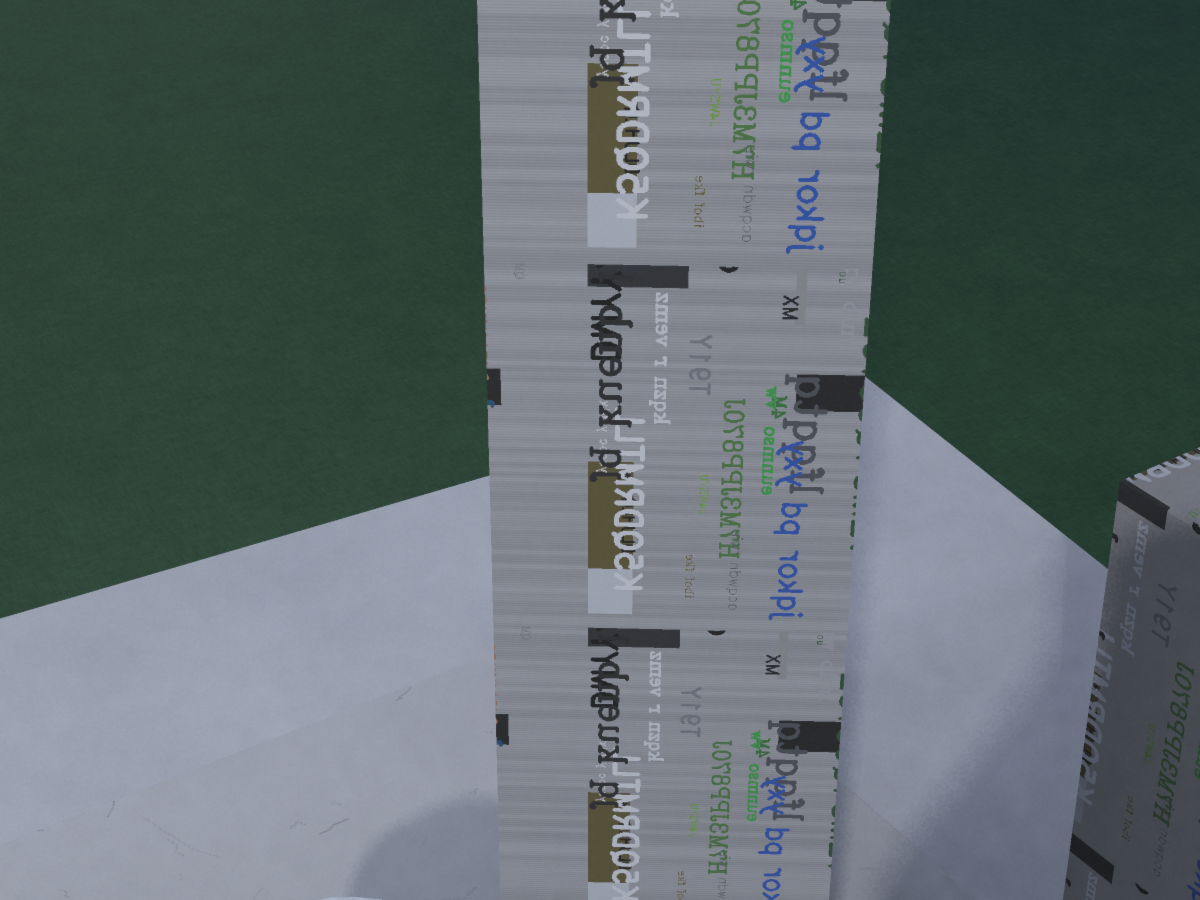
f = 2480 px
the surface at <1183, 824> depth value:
46.7 cm.
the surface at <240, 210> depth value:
261.6 cm.
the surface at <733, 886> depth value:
37.5 cm.
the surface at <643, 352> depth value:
32.6 cm.
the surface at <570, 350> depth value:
32.6 cm.
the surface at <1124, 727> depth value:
47.3 cm.
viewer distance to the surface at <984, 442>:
222.9 cm.
